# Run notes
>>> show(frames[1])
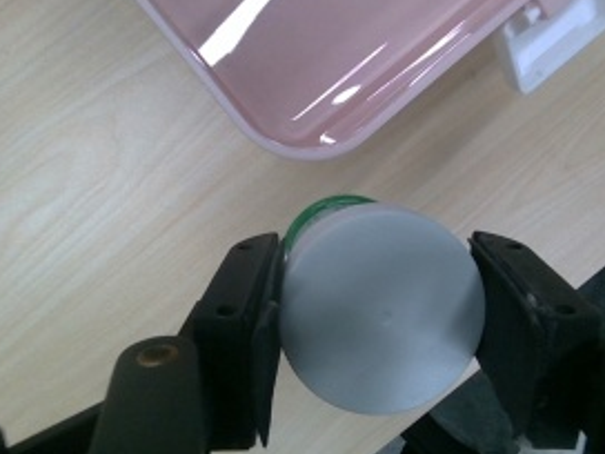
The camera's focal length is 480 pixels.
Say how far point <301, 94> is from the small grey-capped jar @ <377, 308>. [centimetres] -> 19.2 cm
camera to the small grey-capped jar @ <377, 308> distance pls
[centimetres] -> 9.0 cm
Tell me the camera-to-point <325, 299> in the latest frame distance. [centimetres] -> 9.1 cm
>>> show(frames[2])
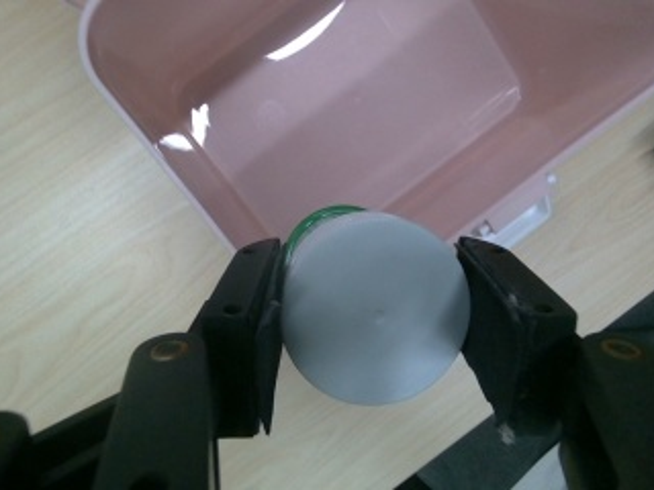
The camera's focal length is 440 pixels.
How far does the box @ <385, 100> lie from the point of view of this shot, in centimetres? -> 29.9 cm
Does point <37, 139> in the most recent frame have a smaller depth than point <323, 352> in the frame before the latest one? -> no
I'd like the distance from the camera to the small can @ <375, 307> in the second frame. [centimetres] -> 9.1 cm
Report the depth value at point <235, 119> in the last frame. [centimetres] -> 28.8 cm
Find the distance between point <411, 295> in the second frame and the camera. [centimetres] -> 9.1 cm
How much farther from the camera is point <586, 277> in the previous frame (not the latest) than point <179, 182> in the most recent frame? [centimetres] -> 13.1 cm
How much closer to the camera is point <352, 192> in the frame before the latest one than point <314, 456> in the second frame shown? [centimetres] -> 5.5 cm
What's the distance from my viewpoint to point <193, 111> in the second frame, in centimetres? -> 28.3 cm
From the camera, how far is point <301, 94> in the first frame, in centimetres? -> 26.2 cm
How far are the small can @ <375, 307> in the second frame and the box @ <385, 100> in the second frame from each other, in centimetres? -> 23.7 cm
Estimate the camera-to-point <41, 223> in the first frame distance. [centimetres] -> 25.8 cm
